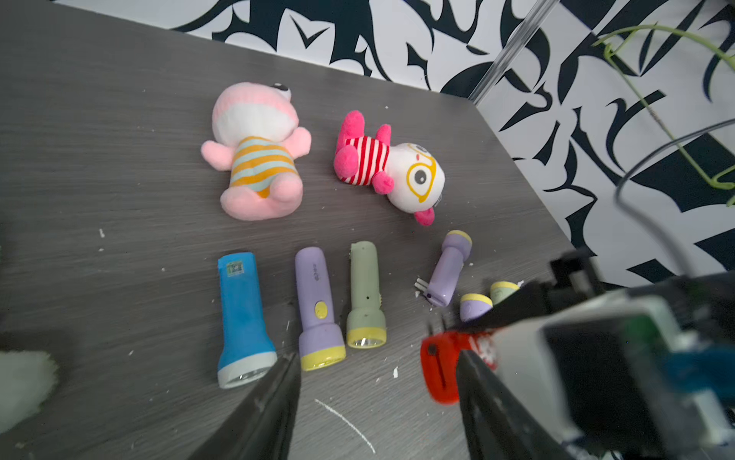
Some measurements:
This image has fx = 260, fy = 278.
What move in the plane perpendicular to the gripper's axis makes the tool tip face the red flashlight @ (438, 370) head-on?
Answer: 4.0 centimeters right / 6.1 centimeters down
Gripper fingertips — closer to the green flashlight @ (366, 296) or the violet flashlight @ (315, 306)?
Answer: the violet flashlight
Going 5.8 centimeters along the direction the fingers point: short of the blue flashlight @ (242, 314) still? (yes/no)
Answer: yes
Should you shift left or right to be lined up with the blue flashlight @ (242, 314)?
Answer: left
